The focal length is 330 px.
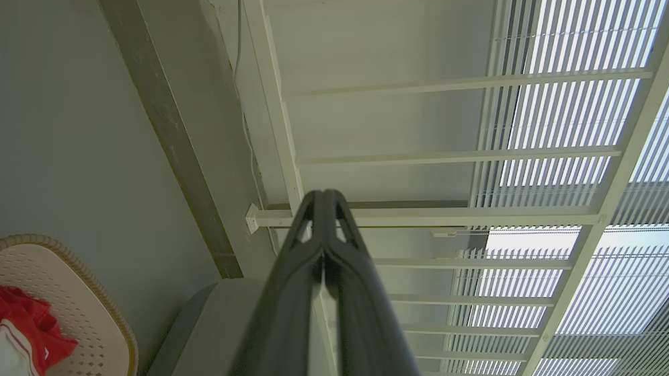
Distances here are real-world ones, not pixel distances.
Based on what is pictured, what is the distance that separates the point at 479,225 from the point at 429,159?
1.097ft

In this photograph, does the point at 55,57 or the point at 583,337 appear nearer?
the point at 55,57

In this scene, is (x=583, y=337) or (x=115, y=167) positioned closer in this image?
(x=115, y=167)

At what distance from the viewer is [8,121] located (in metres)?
0.386

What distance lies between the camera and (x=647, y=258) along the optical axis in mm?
1160

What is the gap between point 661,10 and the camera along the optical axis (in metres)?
0.700

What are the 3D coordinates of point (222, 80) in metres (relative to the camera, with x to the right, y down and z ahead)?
(-0.298, -0.286, 0.842)

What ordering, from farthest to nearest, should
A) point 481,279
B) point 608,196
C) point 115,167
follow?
point 481,279 > point 608,196 > point 115,167

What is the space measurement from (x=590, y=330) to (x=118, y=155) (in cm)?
179.3

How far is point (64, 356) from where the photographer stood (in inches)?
15.97

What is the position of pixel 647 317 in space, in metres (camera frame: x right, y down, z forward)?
(1.232, 0.512, 1.321)

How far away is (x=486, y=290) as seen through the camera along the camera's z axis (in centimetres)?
114.7

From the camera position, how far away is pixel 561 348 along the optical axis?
1.471 metres

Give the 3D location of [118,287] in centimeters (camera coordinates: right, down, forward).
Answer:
(-39.4, 18.3, 56.6)

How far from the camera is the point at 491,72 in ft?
2.702

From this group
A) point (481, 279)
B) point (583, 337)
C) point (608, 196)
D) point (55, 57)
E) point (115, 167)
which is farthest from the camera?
point (583, 337)

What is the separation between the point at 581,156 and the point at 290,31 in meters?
0.796

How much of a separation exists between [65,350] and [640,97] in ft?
3.743

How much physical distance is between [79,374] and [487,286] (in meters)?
1.127

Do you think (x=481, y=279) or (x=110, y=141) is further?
(x=481, y=279)

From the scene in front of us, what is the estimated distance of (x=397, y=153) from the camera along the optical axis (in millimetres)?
1076

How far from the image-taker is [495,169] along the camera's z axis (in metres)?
0.915

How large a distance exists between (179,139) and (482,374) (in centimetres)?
144.7
